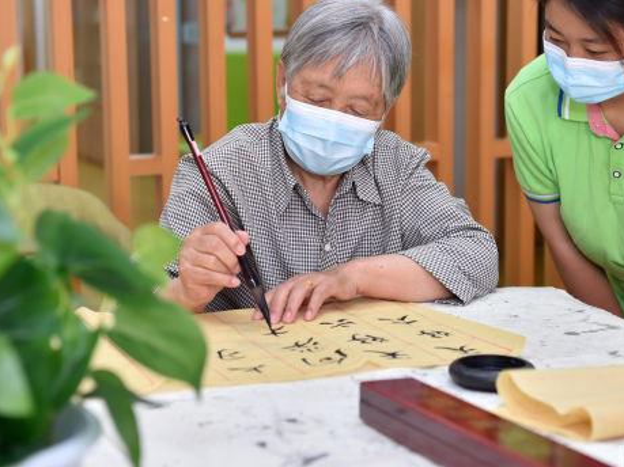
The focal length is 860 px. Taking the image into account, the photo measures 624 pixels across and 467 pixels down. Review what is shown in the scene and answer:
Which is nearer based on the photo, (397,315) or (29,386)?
(29,386)

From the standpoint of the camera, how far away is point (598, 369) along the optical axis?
998 millimetres

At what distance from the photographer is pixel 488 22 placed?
233 centimetres

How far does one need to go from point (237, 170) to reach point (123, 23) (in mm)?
635

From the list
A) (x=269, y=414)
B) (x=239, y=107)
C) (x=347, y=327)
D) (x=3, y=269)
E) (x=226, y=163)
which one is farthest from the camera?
(x=239, y=107)

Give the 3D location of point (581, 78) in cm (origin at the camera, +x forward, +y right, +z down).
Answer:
(158, 50, -29)

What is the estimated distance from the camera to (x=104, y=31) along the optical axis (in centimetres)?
204

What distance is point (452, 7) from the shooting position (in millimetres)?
2262

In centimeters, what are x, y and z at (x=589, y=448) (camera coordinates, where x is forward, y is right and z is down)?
(84, 27, 21)

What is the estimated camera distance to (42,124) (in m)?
0.52

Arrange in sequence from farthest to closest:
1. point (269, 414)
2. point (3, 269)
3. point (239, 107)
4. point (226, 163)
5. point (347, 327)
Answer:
point (239, 107) → point (226, 163) → point (347, 327) → point (269, 414) → point (3, 269)

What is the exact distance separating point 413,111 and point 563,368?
3557mm

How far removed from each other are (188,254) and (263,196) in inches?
11.9

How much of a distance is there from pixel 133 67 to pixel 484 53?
619 cm

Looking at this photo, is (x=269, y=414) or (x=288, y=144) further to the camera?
(x=288, y=144)

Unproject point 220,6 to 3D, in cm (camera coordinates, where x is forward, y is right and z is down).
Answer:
(209, -22, -56)

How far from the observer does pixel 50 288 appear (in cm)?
51

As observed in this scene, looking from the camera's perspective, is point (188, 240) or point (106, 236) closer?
point (106, 236)

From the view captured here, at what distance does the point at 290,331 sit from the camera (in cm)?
127

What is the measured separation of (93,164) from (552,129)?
7.15m

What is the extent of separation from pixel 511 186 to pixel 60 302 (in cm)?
210

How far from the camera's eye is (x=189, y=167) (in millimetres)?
1578

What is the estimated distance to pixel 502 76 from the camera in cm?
409
